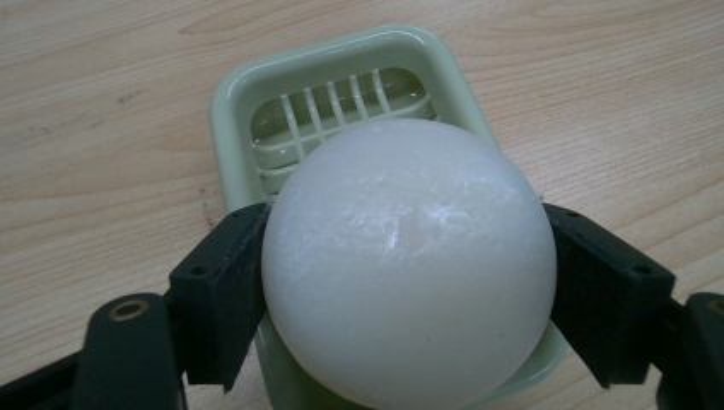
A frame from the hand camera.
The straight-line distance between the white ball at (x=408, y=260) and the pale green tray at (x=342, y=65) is 8.9 cm.
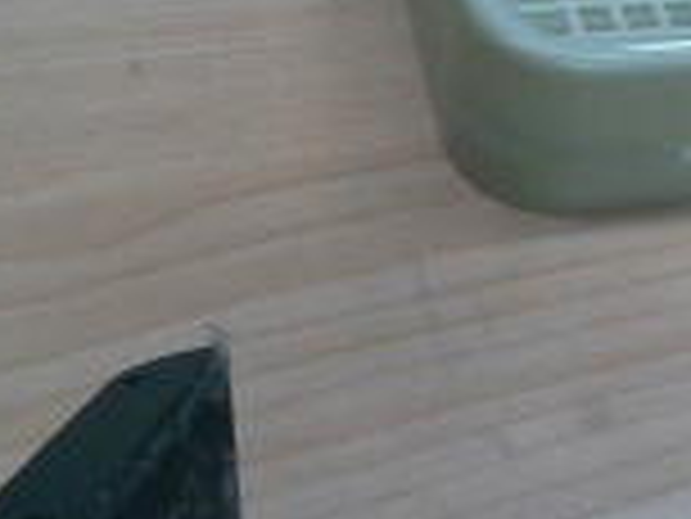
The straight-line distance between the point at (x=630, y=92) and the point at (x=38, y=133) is 10.8 cm.
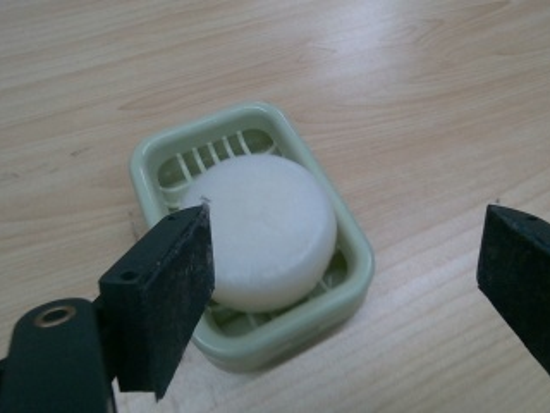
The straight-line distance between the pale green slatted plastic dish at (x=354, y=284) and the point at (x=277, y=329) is 3.7 cm.
